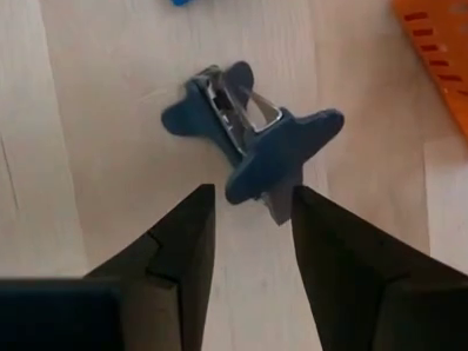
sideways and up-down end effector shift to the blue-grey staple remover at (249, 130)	Left: 0.2 cm; up: 1.7 cm
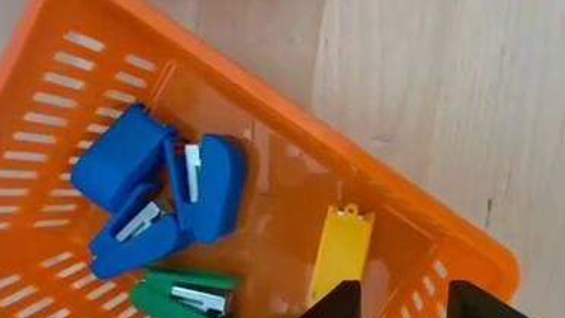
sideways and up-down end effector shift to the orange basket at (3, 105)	Left: 11.3 cm; up: 3.7 cm
